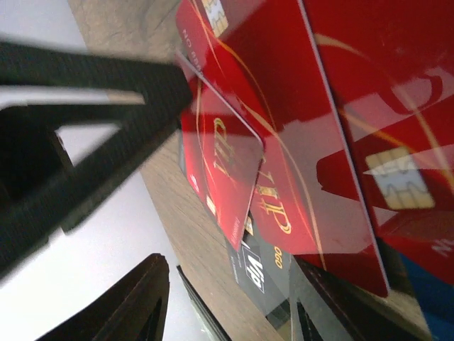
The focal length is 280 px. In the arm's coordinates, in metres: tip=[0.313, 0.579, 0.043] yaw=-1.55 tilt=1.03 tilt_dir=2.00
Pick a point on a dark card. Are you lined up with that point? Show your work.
Dark card: at (252, 273)
Going straight down, the gripper lands at: (278, 240)
Error right in the image ≈ -0.012 m
Error up in the image ≈ -0.052 m
Image right, in the arm's axes = (cos(yaw), sin(yaw)) = (cos(-1.55), sin(-1.55)) = (0.021, -1.000)
Image up, in the arm's axes = (-sin(yaw), cos(yaw)) = (1.000, 0.021)
Move = error right × image right + error up × image up = -0.012 × (0.021, -1.000) + (-0.052) × (1.000, 0.021) = (-0.052, 0.011) m
Goal = tip + move = (0.313, 0.579) + (-0.052, 0.011) = (0.261, 0.590) m
Distance to move = √((-0.052)² + 0.011²) = 0.053 m
Lined up (within 0.02 m)? 0.053 ≥ 0.02, so no
